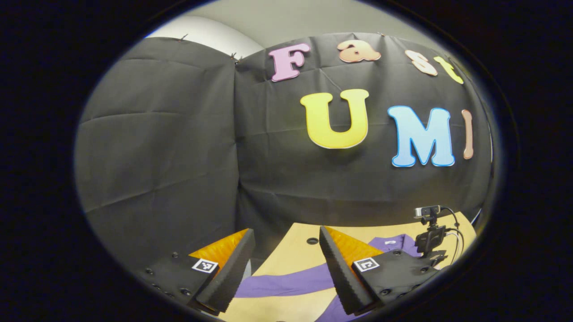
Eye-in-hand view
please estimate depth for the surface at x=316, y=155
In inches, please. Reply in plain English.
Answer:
Depth: 28.9 in.
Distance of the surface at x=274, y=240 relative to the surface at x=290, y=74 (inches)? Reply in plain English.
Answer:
Around 53.3 in.
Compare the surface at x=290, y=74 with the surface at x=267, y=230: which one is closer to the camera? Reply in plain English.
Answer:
The surface at x=290, y=74 is in front.
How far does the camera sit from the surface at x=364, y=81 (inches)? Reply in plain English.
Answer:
Estimated at 22.5 in.
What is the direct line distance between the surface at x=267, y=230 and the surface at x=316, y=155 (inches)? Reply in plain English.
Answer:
approx 27.7 in
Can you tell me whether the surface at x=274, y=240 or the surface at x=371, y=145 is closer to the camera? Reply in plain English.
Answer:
The surface at x=371, y=145, by the look of it.
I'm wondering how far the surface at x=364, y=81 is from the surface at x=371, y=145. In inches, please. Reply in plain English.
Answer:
About 16.2 in.
